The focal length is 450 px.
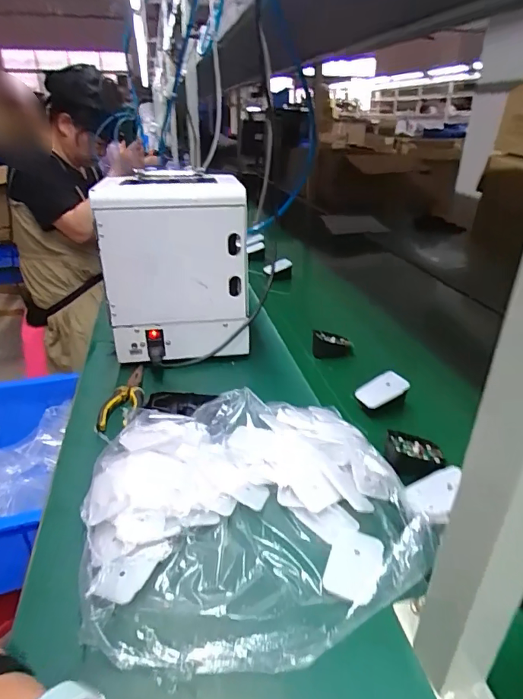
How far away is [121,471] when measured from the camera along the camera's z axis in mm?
462

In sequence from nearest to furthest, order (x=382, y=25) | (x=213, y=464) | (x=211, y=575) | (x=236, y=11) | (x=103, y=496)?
(x=211, y=575)
(x=103, y=496)
(x=213, y=464)
(x=236, y=11)
(x=382, y=25)

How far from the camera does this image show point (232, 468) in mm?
487

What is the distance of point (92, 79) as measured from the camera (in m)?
1.240

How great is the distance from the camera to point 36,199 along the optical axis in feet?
4.087

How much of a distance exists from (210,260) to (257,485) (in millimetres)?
345

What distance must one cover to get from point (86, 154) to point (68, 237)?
0.272m

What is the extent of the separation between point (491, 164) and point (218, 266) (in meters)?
1.818

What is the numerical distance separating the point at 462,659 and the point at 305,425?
27.0 centimetres

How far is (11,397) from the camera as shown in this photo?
3.008ft

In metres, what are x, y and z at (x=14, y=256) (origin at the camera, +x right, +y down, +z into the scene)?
(-1.262, -0.471, 2.271)

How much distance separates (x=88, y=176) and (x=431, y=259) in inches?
44.61

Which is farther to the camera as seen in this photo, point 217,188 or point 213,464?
point 217,188

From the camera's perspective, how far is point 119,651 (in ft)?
1.118

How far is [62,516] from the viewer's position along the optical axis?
18.82 inches

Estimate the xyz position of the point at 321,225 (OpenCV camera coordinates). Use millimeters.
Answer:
(230, -476, 1726)

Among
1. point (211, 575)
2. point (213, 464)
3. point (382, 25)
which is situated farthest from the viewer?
point (382, 25)

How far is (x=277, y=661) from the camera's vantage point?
34.0 centimetres

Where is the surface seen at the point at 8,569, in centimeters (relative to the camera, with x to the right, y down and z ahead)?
(-35.8, 31.2, 63.2)

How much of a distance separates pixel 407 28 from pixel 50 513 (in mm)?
1347

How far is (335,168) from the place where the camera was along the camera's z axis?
6.457 ft

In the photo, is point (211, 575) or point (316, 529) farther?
point (316, 529)
